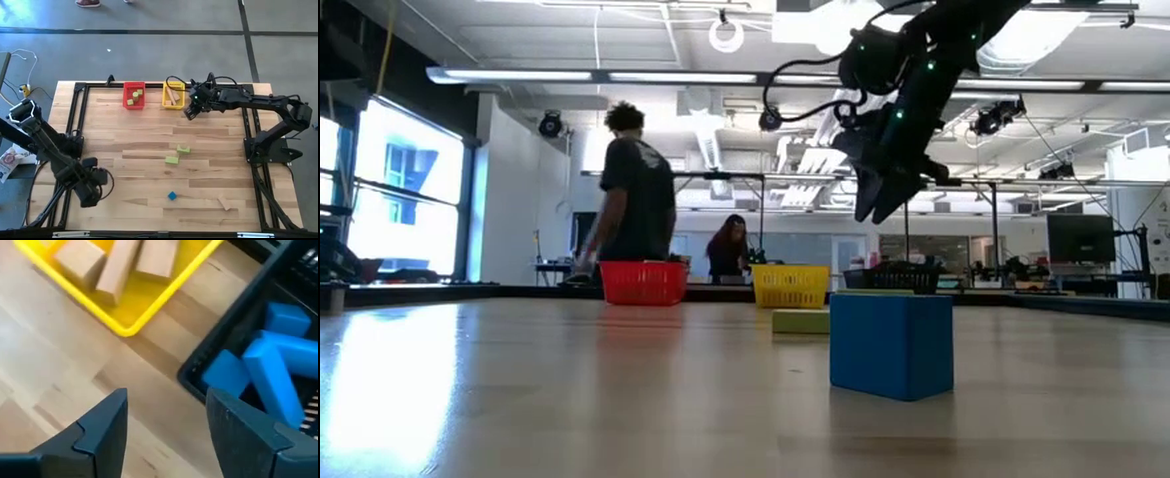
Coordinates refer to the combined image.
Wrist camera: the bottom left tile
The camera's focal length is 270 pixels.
Q: From the spot at pixel (x=298, y=458), how far is the spot at pixel (x=317, y=317) (centimetres)?
A: 22.8
Q: Which one is closer up, the spot at pixel (x=317, y=317) or the spot at pixel (x=298, y=458)?
A: spot at pixel (x=298, y=458)
Q: Camera distance of the spot at pixel (x=40, y=426) (centimetres)?
A: 21.5
Q: how far apart the spot at pixel (x=94, y=418) and the spot at pixel (x=152, y=457)
In centimetres, please.
A: 16.0
